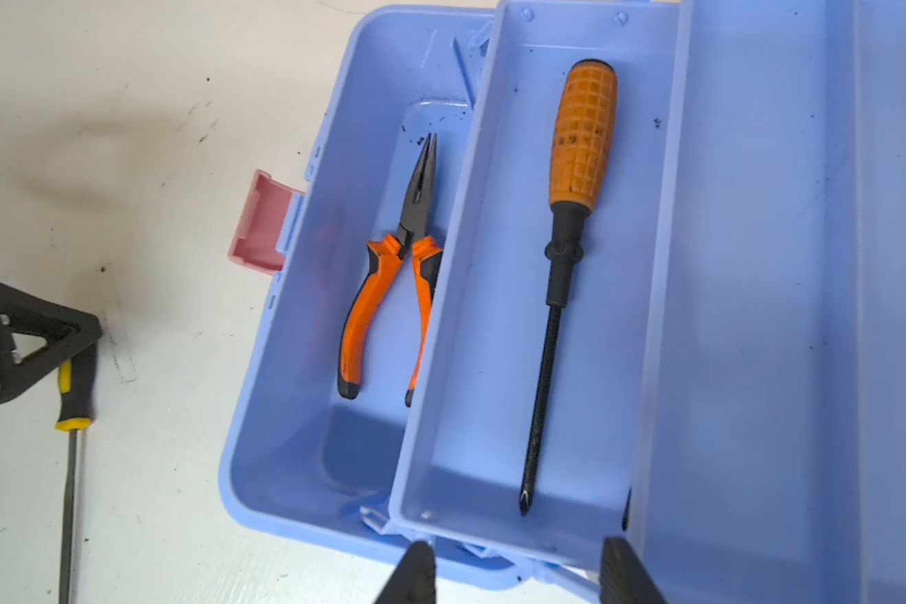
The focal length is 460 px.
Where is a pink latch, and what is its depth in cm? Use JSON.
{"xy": [259, 249], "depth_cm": 24.8}
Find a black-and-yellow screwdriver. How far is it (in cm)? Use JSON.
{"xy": [76, 378], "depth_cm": 31.3}
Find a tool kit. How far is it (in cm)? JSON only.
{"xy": [832, 375], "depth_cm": 15.0}
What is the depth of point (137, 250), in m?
0.335
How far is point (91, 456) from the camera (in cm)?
29.8
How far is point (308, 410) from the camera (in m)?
0.268
